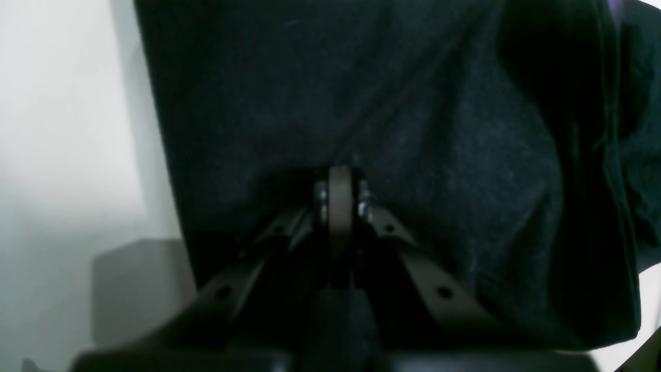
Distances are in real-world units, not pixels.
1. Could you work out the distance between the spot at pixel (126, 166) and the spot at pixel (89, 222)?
Approx. 29 mm.
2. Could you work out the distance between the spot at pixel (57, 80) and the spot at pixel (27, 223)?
Approx. 60 mm.
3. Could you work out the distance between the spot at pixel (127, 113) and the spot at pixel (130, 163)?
Approx. 21 mm.
